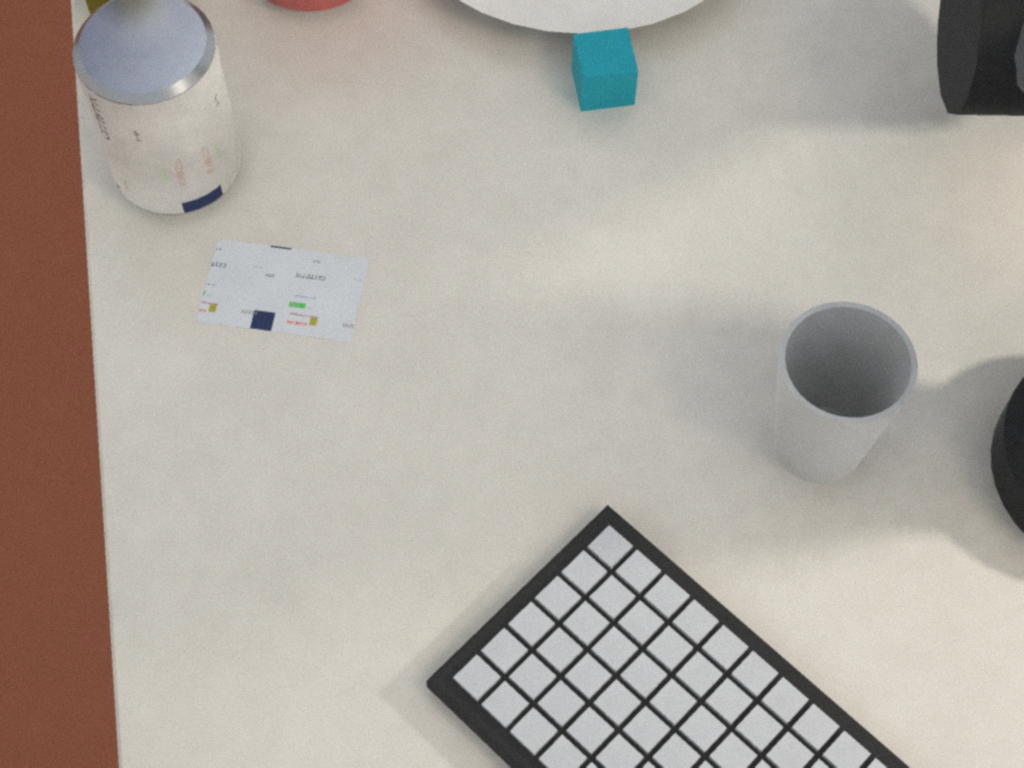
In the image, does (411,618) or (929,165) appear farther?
(929,165)

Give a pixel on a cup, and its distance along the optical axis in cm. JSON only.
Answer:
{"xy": [842, 381], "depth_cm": 89.7}

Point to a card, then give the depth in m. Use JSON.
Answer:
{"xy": [283, 290], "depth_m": 0.955}

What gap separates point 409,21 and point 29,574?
2.841 ft

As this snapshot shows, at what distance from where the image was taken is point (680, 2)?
3.368 ft

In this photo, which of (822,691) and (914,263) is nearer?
(822,691)

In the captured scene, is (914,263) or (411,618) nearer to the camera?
(411,618)

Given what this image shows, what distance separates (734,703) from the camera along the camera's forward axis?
83.0 cm

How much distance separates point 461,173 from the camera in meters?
0.993

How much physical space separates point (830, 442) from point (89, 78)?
418 millimetres

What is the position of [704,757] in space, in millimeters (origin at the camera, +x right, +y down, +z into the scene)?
(91, 177, 821)

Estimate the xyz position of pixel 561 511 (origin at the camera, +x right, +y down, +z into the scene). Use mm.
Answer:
(26, 66, 895)

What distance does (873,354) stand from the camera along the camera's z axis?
2.844 feet

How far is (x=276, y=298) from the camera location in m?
0.953

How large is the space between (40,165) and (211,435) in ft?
3.608

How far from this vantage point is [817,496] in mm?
899

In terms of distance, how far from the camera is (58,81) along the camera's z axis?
77.60 inches

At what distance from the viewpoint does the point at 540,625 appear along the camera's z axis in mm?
848

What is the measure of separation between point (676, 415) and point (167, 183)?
0.305m
